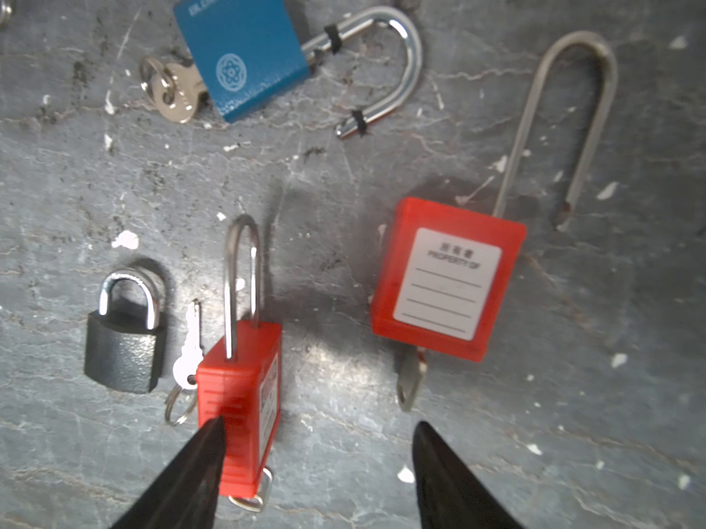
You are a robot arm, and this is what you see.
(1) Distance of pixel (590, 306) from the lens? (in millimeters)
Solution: 125 mm
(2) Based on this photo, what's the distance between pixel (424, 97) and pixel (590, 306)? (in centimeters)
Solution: 9.7 cm
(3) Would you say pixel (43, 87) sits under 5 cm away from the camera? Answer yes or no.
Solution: no
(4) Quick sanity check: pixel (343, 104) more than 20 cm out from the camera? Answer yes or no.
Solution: no
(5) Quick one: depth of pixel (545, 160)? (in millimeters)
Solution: 115 mm
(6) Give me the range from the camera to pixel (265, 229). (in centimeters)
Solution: 11.9 cm
